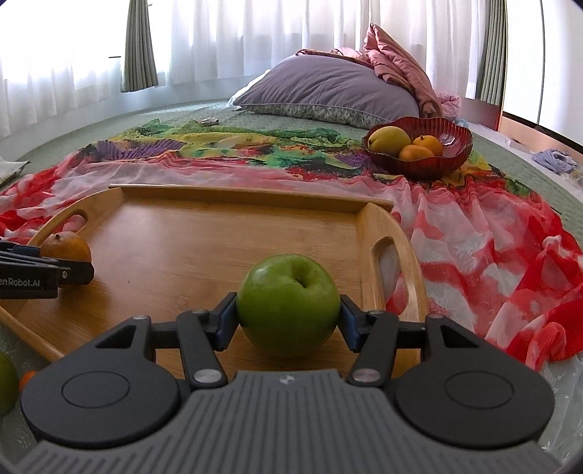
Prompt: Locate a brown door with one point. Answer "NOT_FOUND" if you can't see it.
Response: NOT_FOUND

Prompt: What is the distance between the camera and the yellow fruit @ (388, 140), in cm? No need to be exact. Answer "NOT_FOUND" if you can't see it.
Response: Roughly 44 cm.

